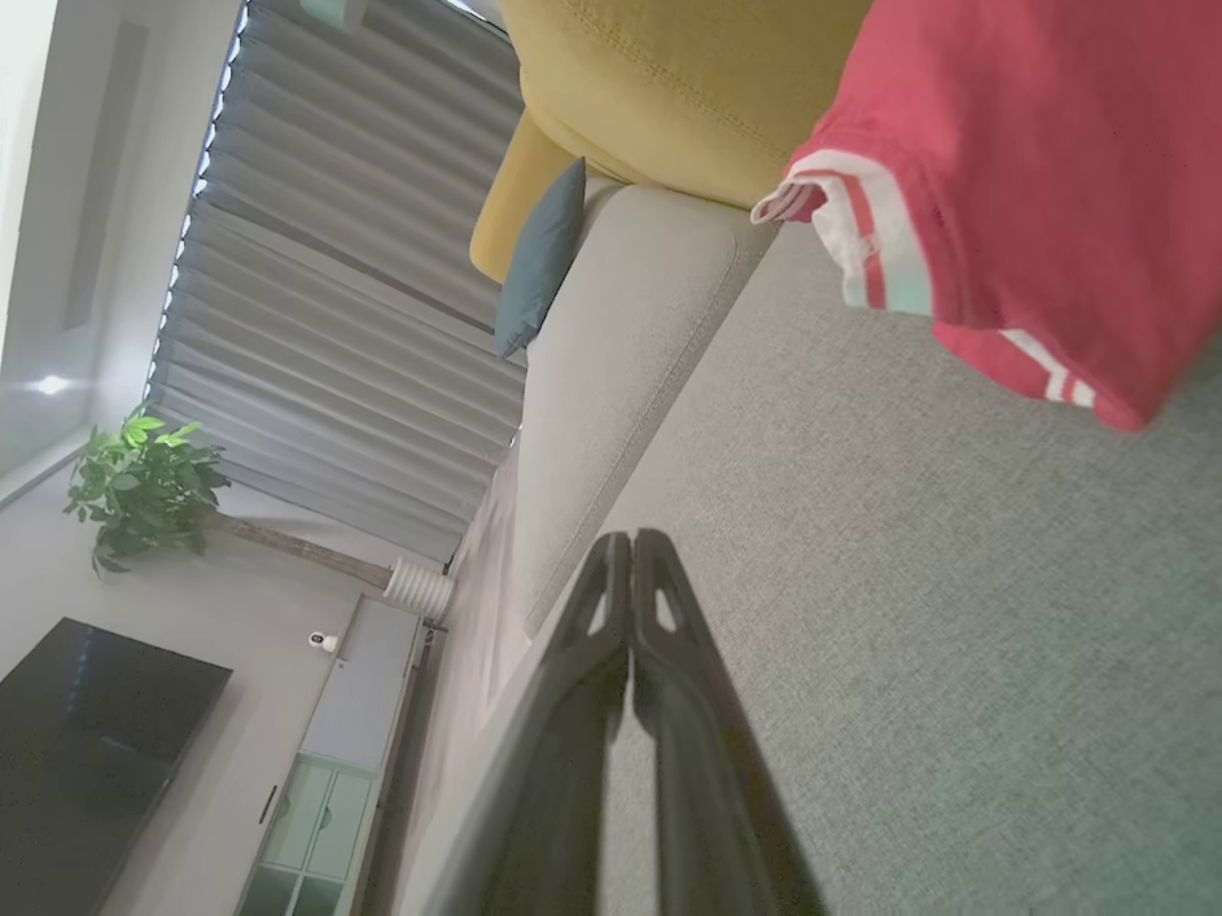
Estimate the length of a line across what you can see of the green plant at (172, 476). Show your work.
Actual size ≈ 72.1 cm
Opposite edges: (86, 522), (219, 452)
Apparent size = √((219 − 86)² + (522 − 452)²) = 150 px
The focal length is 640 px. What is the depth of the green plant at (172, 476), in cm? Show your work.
Distance from the camera = focal length × actual size / apparent size = 640 × 72.1 / 150 = 307.6 cm
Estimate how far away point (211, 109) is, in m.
3.117
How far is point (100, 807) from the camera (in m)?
2.152
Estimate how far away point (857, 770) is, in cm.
18.6
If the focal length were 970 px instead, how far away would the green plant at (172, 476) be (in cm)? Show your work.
Distance from the camera = focal length × actual size / apparent size = 970 × 72.1 / 150 = 466.2 cm
